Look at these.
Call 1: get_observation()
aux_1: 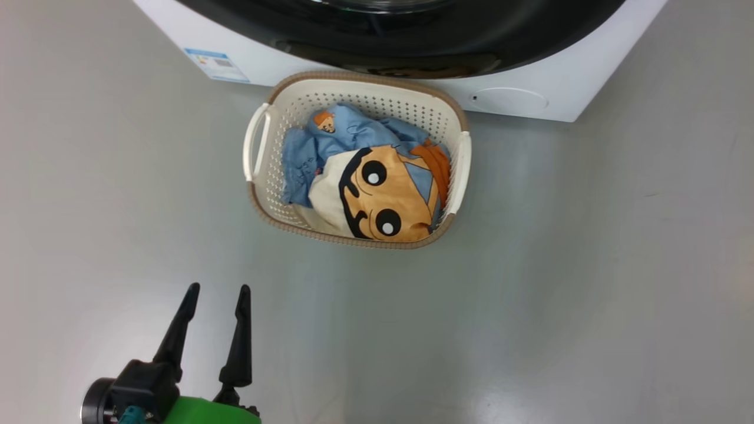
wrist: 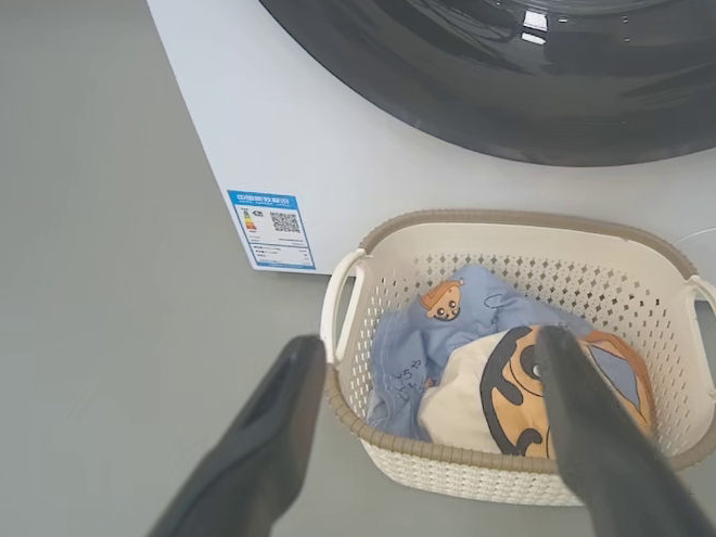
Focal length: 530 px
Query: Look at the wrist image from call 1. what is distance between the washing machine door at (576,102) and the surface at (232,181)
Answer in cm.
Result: 30.5 cm.
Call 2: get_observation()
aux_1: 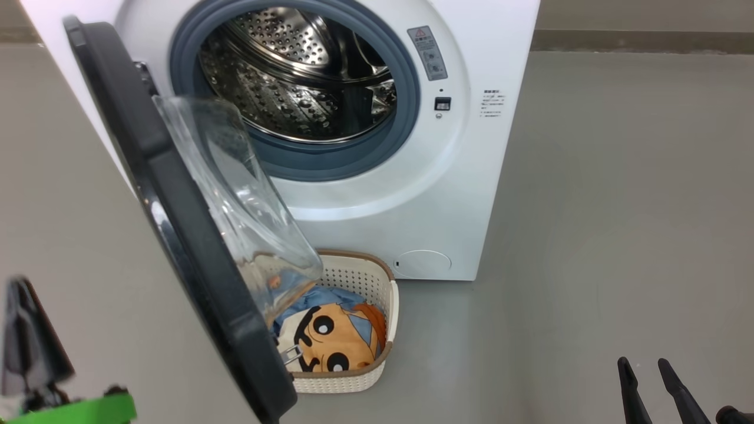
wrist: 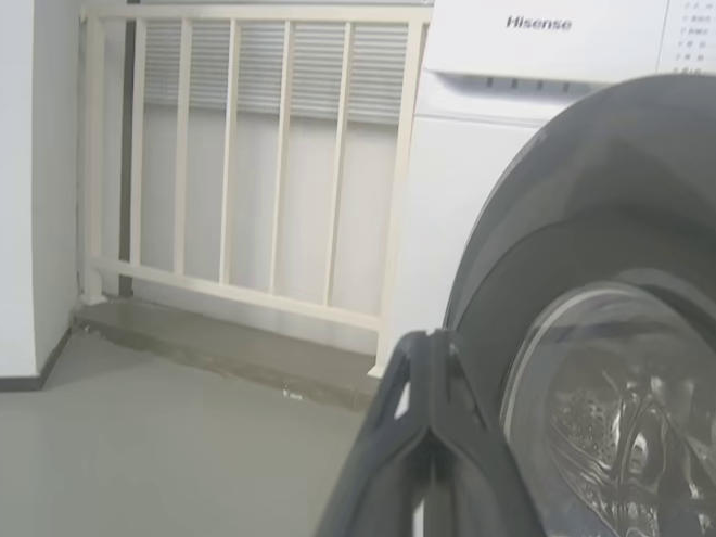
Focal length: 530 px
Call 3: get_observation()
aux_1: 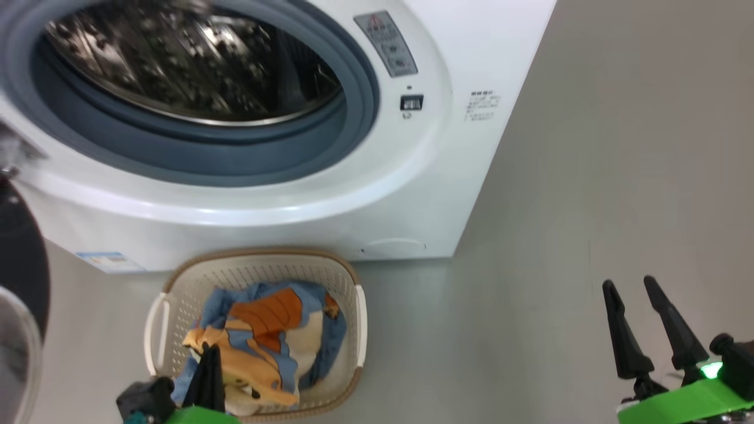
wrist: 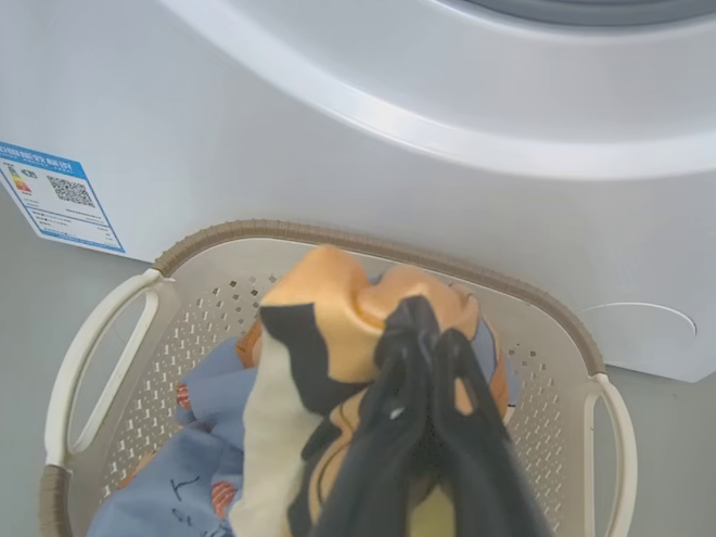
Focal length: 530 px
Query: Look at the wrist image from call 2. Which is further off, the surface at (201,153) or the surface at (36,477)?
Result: The surface at (201,153).
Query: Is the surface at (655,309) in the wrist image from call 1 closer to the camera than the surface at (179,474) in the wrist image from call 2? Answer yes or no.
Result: Yes.
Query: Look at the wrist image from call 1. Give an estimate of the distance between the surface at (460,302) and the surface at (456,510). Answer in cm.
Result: 17.0 cm.
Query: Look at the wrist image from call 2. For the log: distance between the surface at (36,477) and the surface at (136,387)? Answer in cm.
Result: 38.4 cm.
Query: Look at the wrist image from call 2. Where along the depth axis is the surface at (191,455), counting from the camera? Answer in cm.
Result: 116.4 cm.
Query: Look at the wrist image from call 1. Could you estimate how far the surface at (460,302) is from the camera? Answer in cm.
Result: 47.3 cm.
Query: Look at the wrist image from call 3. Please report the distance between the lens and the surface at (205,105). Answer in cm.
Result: 29.7 cm.
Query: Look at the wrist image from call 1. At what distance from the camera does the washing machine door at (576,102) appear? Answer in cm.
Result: 33.8 cm.
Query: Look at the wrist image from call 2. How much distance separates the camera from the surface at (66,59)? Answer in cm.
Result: 142.4 cm.
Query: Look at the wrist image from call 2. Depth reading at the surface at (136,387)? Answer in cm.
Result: 143.5 cm.
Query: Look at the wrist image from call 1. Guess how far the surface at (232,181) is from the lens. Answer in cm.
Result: 50.2 cm.
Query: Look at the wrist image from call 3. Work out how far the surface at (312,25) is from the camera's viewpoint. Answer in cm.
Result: 26.2 cm.
